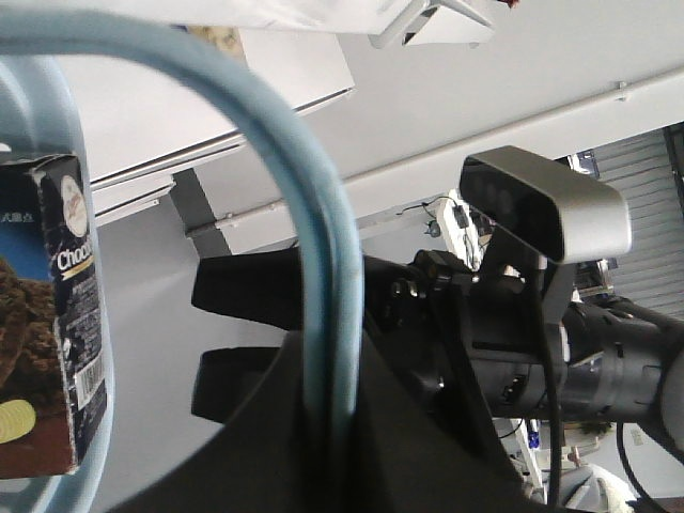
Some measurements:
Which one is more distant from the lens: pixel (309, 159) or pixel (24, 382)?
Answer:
pixel (24, 382)
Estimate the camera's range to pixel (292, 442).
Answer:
0.071 meters
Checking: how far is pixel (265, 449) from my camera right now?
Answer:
0.069 meters
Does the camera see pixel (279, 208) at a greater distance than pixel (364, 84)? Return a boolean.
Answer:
true
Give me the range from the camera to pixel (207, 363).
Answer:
0.206 meters
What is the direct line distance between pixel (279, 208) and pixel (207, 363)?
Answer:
1.345 meters
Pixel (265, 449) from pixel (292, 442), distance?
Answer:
0.004 meters
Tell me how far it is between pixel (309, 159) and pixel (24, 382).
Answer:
0.140 meters
